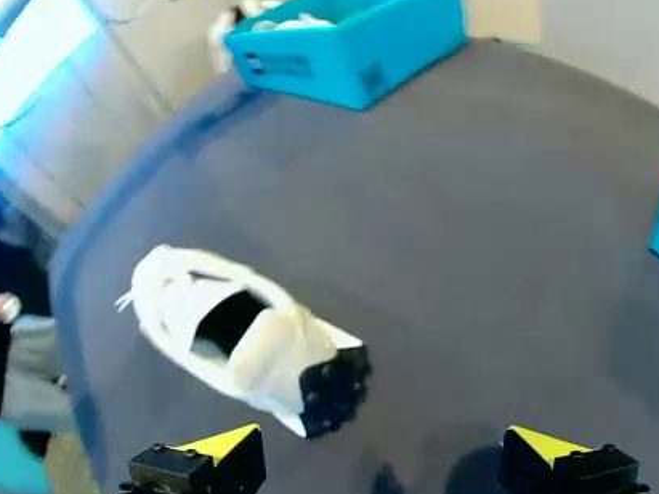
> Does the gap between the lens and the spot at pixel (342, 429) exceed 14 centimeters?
yes
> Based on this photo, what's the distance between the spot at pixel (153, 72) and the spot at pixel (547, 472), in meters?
They're about 2.136 meters apart.
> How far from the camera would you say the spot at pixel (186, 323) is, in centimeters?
About 23.0 centimeters.
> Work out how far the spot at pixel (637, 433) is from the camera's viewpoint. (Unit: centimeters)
It's 14.7 centimeters away.
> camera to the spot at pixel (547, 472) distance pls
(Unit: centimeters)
The depth is 6.1 centimeters.
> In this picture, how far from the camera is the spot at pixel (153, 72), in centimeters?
Roughly 155.1 centimeters.
